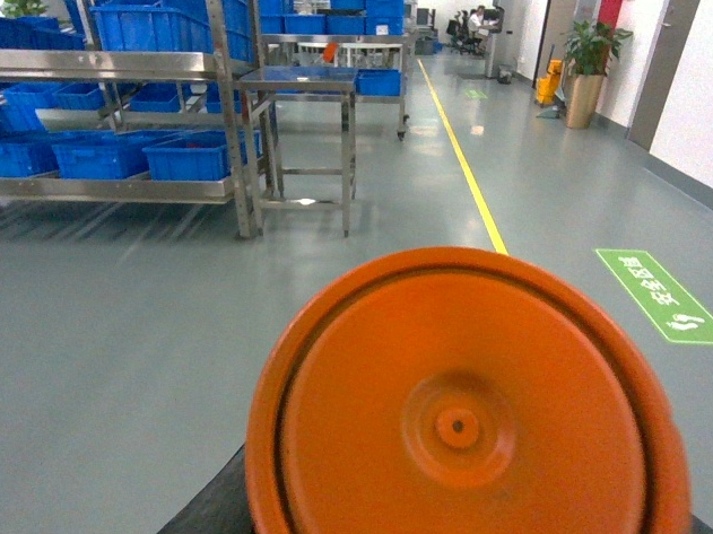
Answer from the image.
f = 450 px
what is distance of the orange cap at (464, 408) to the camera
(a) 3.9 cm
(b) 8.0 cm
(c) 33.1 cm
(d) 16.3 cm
b
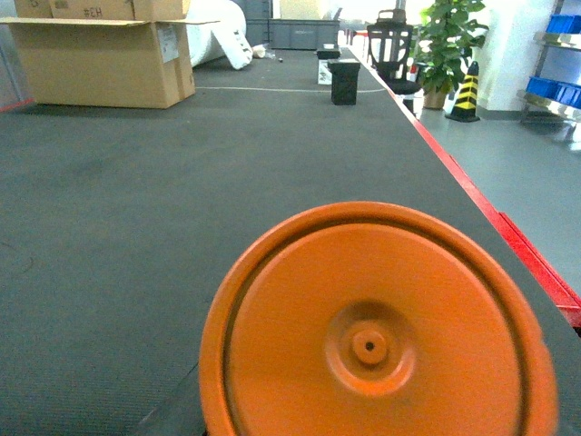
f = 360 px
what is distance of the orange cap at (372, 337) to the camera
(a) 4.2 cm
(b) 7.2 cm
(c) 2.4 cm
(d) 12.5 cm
b
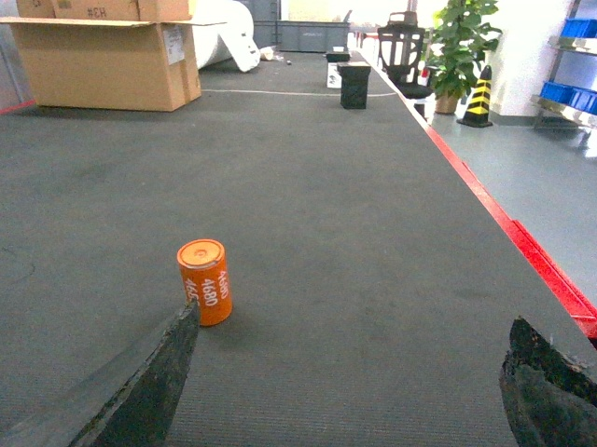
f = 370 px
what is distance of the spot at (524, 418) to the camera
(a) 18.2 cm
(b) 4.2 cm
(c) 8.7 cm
c
